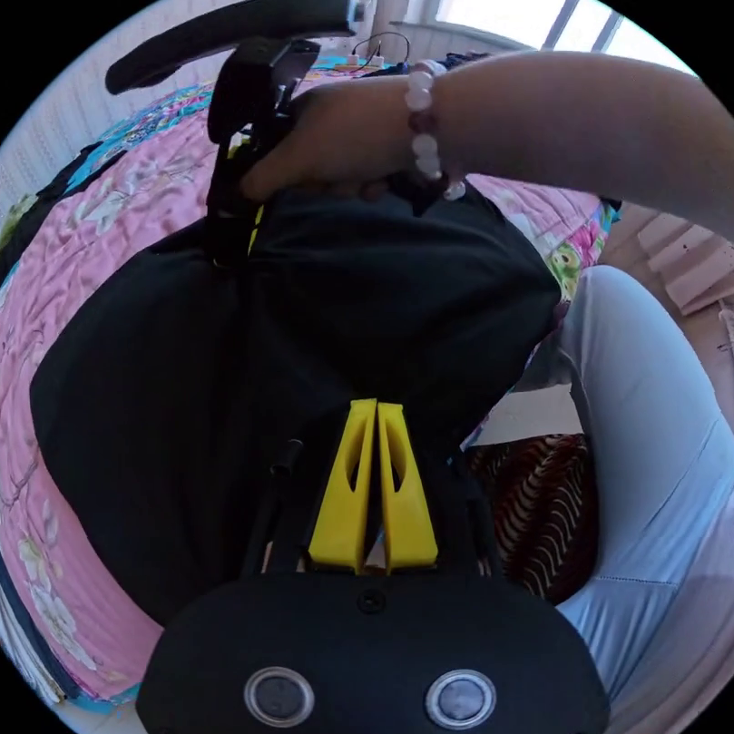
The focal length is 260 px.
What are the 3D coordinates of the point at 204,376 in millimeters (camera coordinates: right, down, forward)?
(-103, 3, 145)

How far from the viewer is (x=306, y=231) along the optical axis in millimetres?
180

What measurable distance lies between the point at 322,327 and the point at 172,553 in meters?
0.18

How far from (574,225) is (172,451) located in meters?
0.55

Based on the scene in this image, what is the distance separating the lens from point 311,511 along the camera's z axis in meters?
0.07

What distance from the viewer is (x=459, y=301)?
18.4cm

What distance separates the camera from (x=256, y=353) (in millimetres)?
156

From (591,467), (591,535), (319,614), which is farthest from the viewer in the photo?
(591,467)

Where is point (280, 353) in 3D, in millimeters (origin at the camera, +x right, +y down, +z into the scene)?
(-55, -9, 158)

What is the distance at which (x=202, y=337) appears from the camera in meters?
0.15

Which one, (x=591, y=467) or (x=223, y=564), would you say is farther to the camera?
(x=591, y=467)

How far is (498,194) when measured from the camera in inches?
9.85

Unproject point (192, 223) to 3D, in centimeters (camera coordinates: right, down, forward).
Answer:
(-17.3, -14.8, 20.1)

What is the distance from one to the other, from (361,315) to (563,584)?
33.7 centimetres

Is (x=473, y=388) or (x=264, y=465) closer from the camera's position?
(x=264, y=465)

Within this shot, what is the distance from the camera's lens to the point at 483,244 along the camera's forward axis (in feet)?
0.65

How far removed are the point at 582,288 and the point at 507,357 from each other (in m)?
0.23

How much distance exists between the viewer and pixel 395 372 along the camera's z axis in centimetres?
16.8

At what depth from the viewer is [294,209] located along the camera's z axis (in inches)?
7.20

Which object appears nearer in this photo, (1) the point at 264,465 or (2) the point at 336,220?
(1) the point at 264,465

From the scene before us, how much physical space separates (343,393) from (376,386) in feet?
0.08

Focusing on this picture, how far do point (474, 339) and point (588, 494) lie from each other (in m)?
0.23

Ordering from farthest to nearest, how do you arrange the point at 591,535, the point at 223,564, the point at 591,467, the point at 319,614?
1. the point at 591,467
2. the point at 591,535
3. the point at 223,564
4. the point at 319,614
